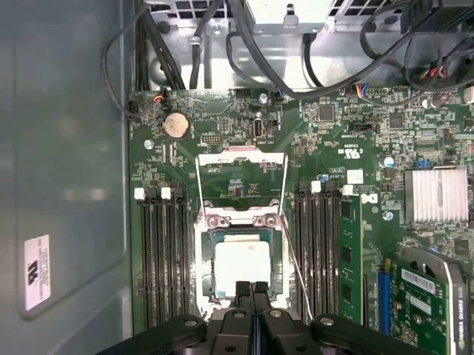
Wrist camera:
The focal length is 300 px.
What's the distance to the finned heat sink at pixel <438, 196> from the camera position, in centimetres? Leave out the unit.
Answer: 23.1
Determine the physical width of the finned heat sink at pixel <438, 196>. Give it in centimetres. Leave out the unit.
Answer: 4.7
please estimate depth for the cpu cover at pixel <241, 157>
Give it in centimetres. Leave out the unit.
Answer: 23.9
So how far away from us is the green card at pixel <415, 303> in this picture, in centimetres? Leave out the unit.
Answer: 19.5
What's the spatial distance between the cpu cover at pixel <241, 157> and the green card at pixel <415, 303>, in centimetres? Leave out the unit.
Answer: 16.0
